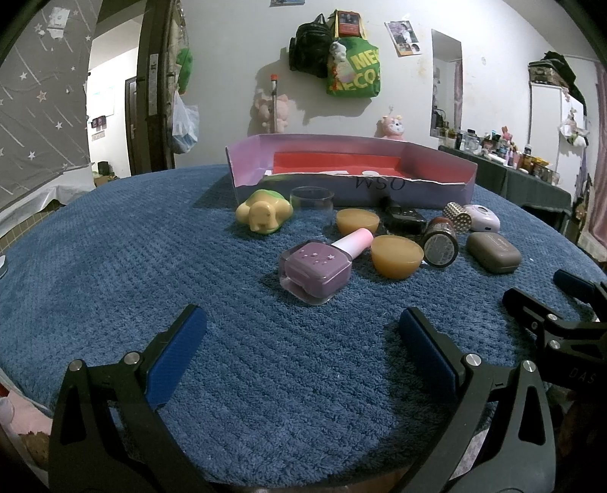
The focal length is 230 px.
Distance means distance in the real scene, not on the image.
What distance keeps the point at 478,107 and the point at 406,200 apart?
1.903 m

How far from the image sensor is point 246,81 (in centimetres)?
115.0

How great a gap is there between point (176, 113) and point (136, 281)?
0.991 meters

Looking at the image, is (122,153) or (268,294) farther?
(122,153)

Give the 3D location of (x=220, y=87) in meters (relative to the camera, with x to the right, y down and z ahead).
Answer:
(-0.499, -0.952, 1.153)

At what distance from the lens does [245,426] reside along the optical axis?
6.5 centimetres

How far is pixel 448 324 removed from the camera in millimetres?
106

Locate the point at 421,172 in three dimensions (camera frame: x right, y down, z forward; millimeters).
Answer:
(226, -130, 386)

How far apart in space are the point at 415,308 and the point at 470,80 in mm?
2060

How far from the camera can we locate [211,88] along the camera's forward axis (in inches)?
45.07

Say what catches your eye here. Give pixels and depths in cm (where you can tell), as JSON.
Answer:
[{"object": "back wall", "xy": [317, 115], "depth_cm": 129.0}, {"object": "clear cup", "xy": [311, 201]}, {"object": "purple cardboard box", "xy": [353, 189], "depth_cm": 23.9}, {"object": "purple nail-polish bottle", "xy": [316, 267], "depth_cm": 12.6}, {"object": "yellow-green toy", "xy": [263, 214], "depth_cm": 17.9}, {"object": "doorway", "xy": [132, 121]}]

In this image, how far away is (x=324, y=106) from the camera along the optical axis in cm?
126.3

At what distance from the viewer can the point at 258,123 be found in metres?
1.293

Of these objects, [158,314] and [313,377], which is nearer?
[313,377]

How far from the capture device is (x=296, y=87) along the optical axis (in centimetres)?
119.2

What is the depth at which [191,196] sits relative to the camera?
0.968 ft

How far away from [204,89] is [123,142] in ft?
11.124

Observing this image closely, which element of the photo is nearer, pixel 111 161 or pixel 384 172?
pixel 384 172
